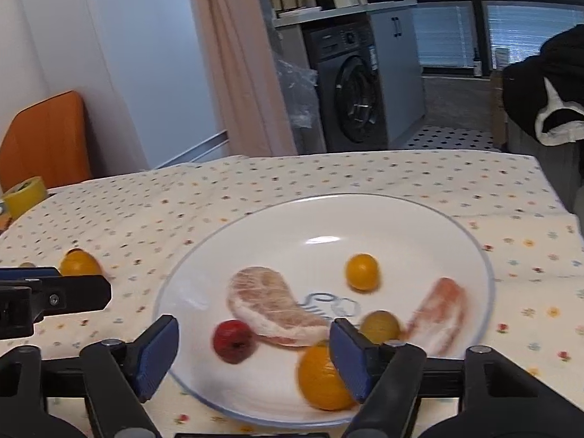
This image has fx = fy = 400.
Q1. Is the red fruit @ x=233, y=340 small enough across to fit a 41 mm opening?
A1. yep

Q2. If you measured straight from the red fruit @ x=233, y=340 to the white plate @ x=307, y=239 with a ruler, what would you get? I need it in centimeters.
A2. around 11.2 cm

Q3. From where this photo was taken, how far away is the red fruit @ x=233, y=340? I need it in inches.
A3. around 8.9 in

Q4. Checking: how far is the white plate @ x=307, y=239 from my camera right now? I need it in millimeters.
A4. around 306 mm

